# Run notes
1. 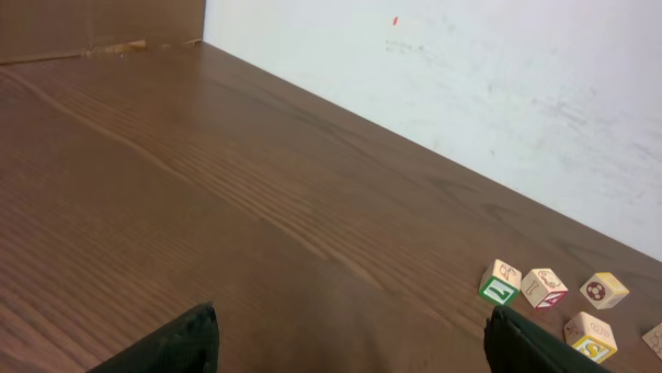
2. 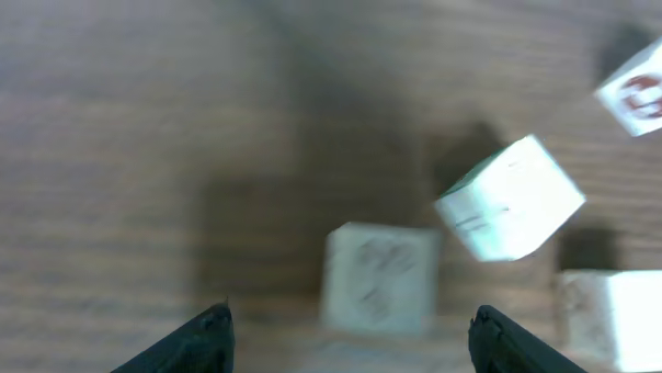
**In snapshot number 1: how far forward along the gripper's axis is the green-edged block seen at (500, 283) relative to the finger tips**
209 mm forward.

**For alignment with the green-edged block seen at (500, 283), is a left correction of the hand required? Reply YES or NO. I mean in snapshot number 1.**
NO.

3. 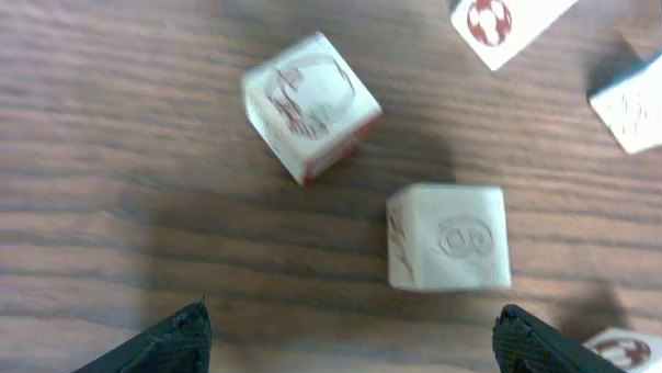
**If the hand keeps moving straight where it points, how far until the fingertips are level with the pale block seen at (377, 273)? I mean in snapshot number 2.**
Approx. 17 mm.

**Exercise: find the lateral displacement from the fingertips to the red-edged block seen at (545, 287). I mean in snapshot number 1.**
198 mm right, more or less.

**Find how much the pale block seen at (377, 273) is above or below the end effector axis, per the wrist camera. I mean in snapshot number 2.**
You need 3 mm up.

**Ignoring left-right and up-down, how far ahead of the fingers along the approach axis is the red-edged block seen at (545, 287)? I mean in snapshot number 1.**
216 mm forward.

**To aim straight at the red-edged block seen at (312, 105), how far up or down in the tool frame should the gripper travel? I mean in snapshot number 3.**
Nudge it 50 mm up.

